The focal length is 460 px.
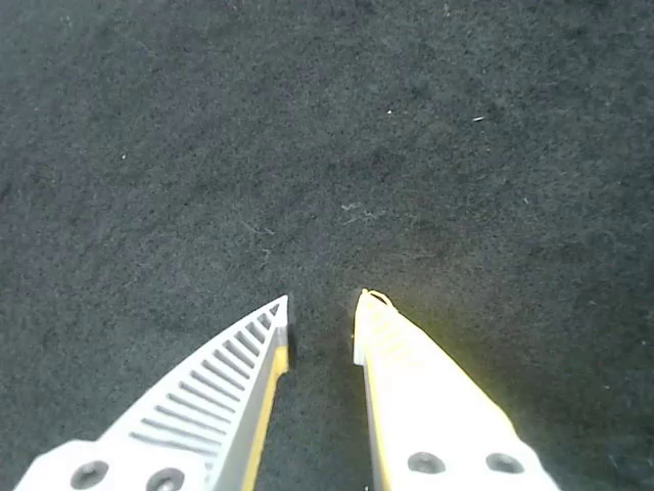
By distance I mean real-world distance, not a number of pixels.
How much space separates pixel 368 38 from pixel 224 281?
0.306ft

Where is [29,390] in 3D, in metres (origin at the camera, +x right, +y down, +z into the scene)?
(-0.098, 0.051, 0.159)

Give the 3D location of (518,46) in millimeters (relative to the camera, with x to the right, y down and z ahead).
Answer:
(64, -61, 148)

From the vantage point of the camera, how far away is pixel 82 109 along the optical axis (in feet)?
0.55

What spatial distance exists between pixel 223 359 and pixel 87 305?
0.08 meters

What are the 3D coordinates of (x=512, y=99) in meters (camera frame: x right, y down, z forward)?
(0.062, -0.044, 0.146)

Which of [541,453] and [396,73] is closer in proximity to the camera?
[541,453]

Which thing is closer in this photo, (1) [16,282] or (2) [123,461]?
(2) [123,461]

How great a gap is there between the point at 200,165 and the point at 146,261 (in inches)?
1.46

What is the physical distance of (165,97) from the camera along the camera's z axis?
6.37 inches

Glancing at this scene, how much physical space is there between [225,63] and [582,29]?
116 millimetres

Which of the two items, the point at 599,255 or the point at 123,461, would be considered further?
the point at 599,255

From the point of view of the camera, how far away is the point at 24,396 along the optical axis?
15.9 centimetres

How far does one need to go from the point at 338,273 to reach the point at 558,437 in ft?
0.26

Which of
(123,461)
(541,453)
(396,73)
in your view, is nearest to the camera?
(123,461)

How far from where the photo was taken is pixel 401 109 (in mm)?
150

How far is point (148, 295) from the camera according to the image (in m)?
0.15

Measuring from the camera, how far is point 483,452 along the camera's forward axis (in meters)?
0.07

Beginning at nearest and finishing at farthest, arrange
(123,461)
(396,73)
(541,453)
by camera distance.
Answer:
(123,461)
(541,453)
(396,73)

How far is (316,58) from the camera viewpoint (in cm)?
15.6

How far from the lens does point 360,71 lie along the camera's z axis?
153 mm

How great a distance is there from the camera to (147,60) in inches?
6.48
